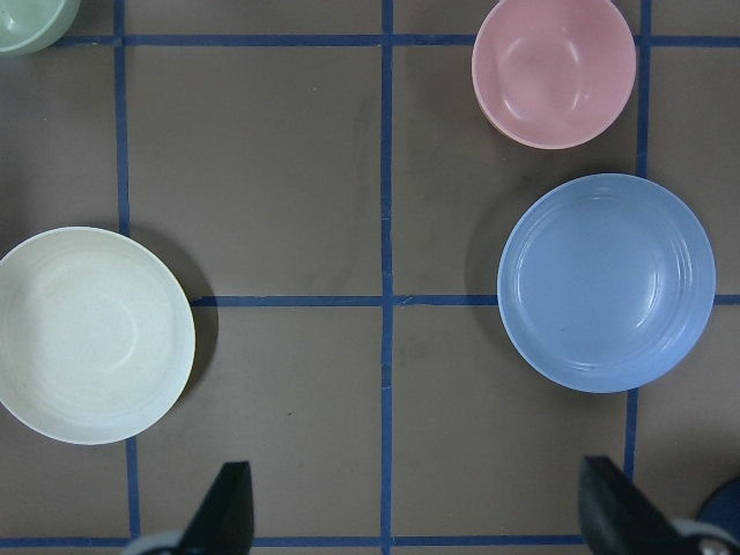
Input: how far do the fingers have to go forward to get to the pink plate at (553, 60)
Output: That'd be 35.4 cm.
Input: how far till the fingertips are even with the blue plate at (607, 278)
Output: 35.4 cm forward.
Input: How far is the pink plate at (553, 60) displaced sideways from the gripper fingers?
Output: I'd say 15.1 cm right.
Input: If I wanted my jaws lined up with the blue plate at (607, 278), how far would I slide sideways?
Output: 20.9 cm right.
